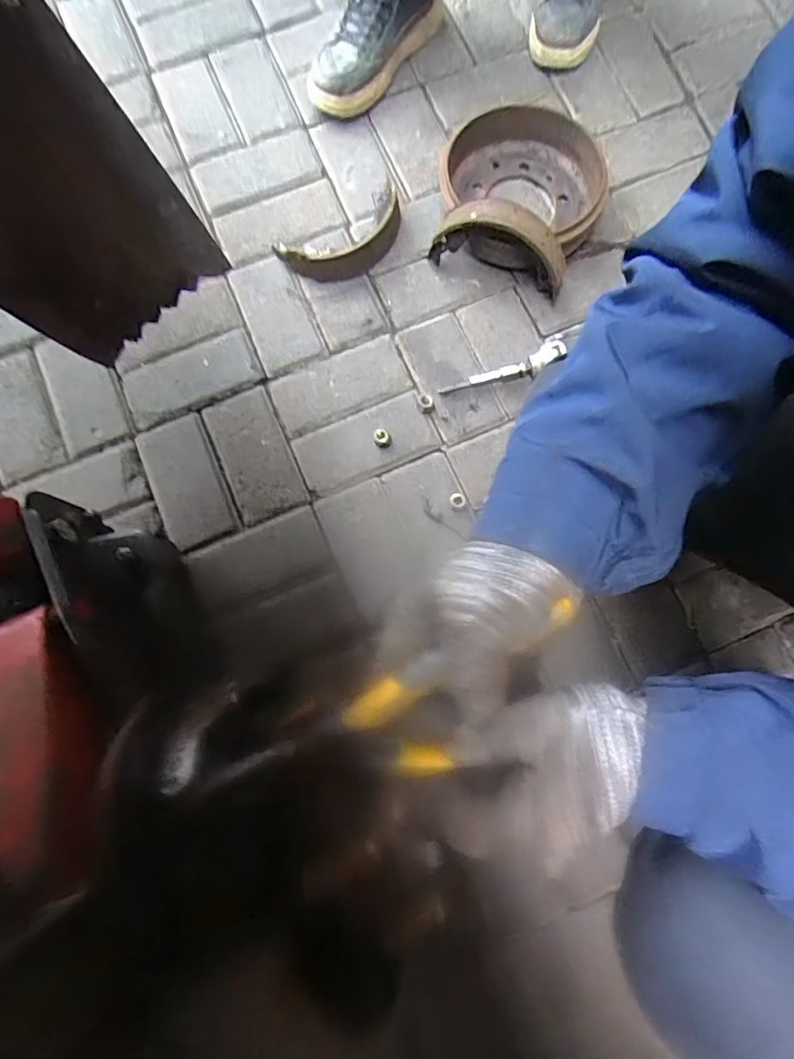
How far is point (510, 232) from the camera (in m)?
0.672
